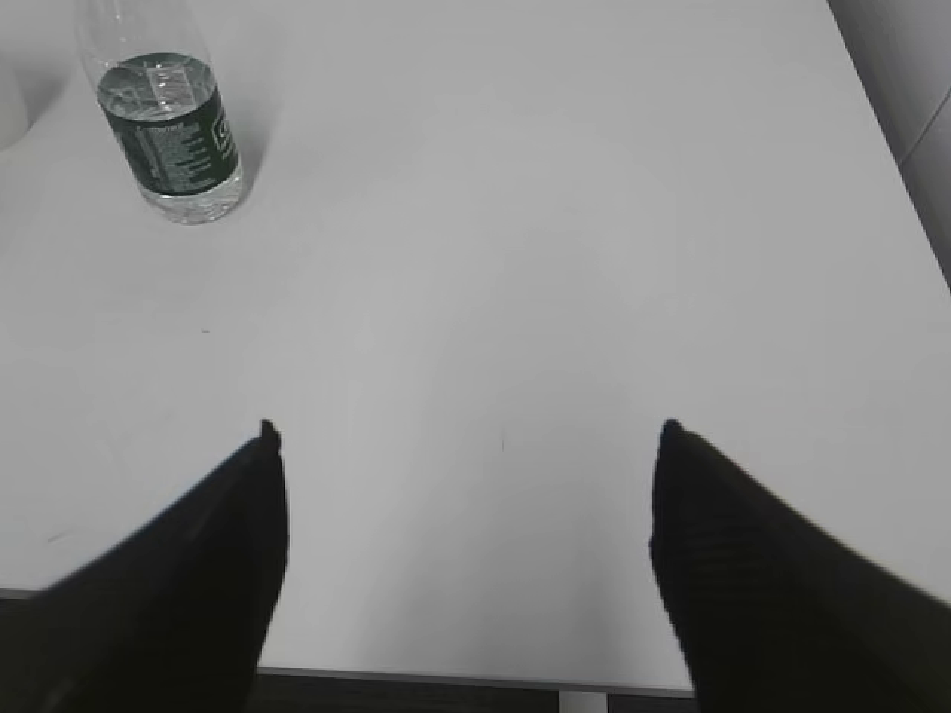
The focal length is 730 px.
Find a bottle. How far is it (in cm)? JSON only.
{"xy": [165, 116], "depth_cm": 39.0}
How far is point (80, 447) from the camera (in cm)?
36.2
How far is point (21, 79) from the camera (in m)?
0.51
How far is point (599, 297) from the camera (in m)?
0.43
